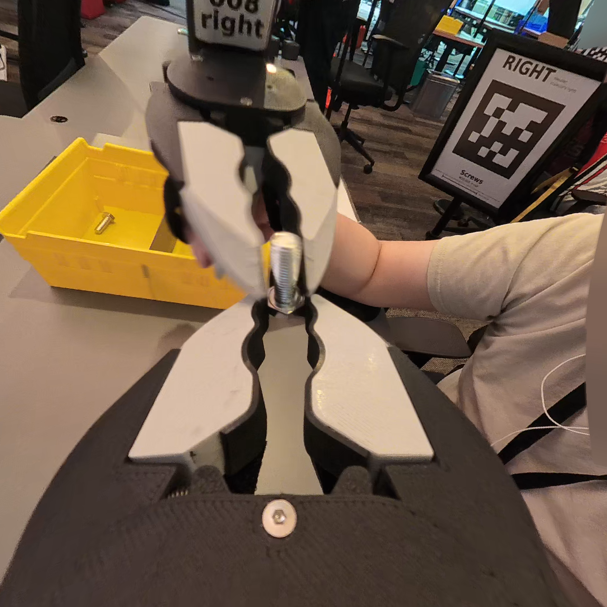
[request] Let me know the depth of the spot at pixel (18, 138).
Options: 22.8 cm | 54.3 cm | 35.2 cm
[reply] 54.3 cm
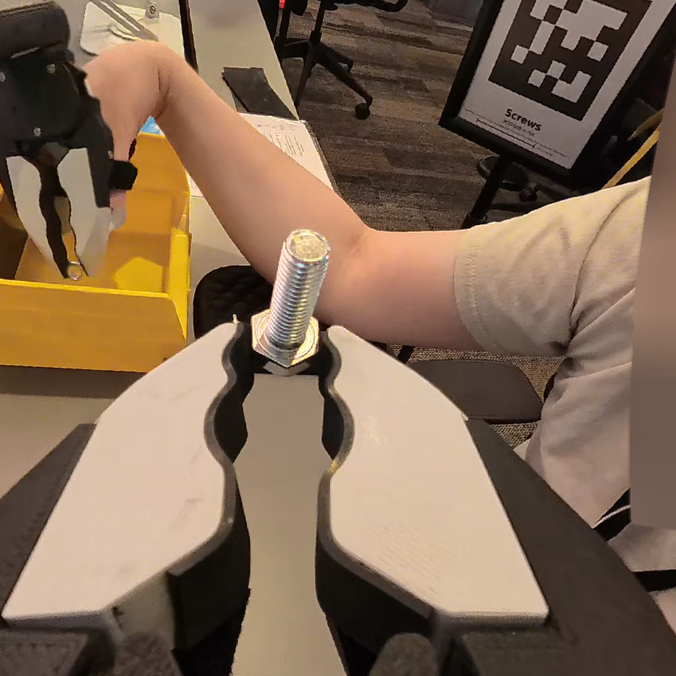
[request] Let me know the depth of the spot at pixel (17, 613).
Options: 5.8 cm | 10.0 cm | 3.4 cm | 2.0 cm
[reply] 5.8 cm
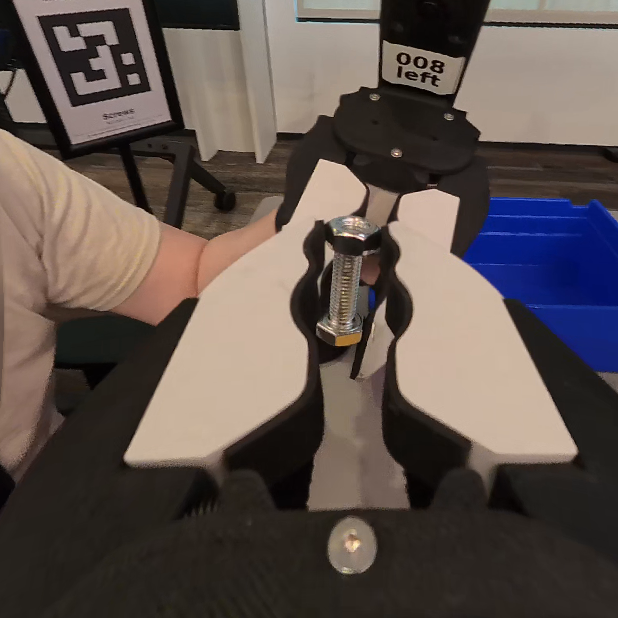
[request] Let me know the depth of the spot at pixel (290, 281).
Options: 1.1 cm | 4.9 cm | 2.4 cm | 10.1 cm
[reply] 10.1 cm
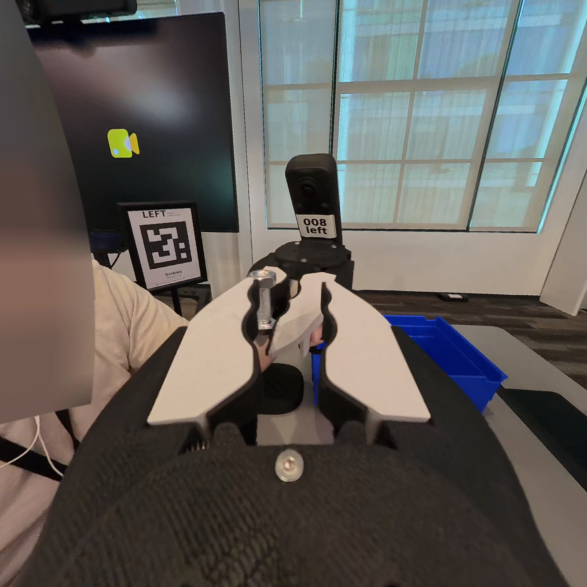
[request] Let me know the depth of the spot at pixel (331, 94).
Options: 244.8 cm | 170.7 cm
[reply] 244.8 cm
